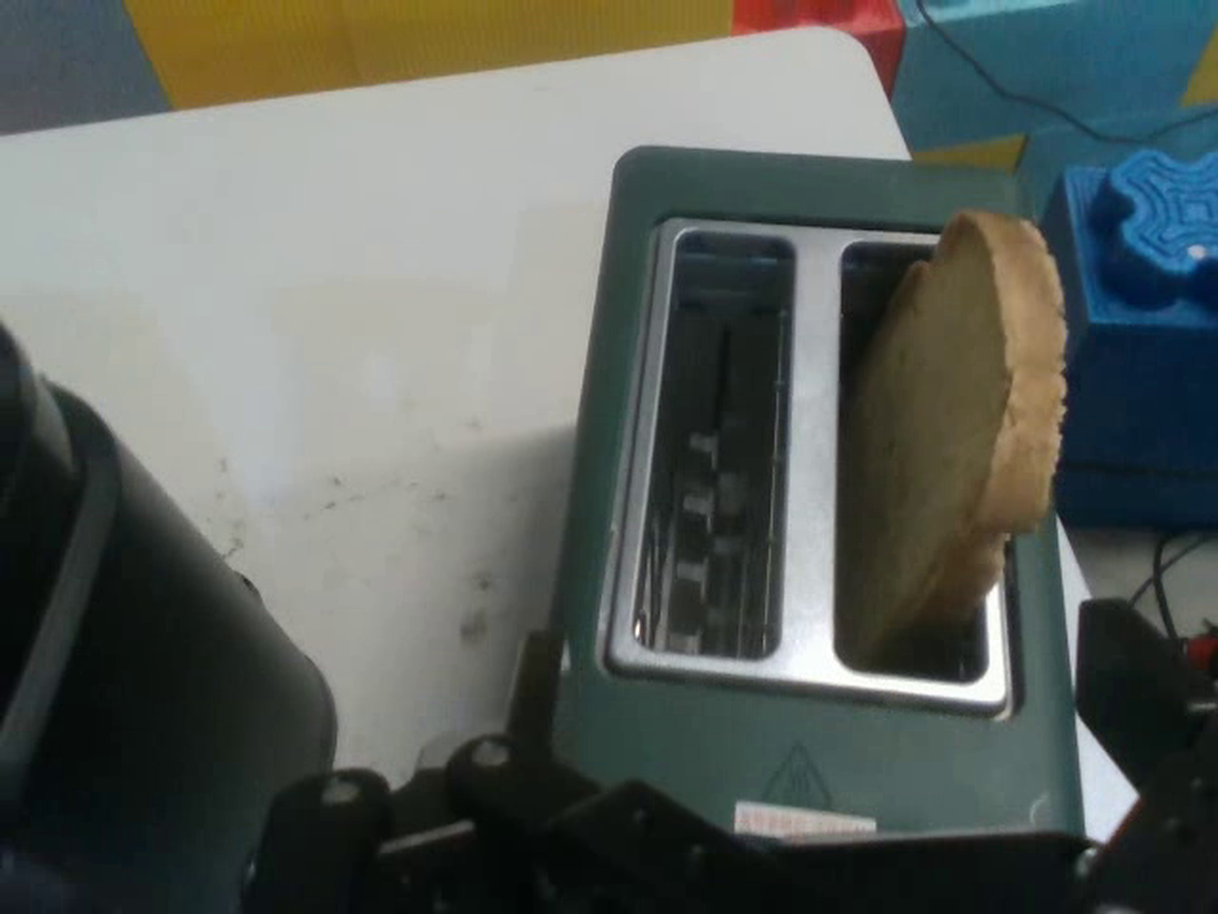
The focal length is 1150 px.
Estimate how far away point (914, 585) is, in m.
0.282
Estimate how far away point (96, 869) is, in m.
0.266
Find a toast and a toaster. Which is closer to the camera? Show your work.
Toast: at (963, 419), depth ≈ 27.4 cm
Toaster: at (630, 381), depth ≈ 31.8 cm
Depths: 27.4 < 31.8
Closer to the camera: toast
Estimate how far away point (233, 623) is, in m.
0.334
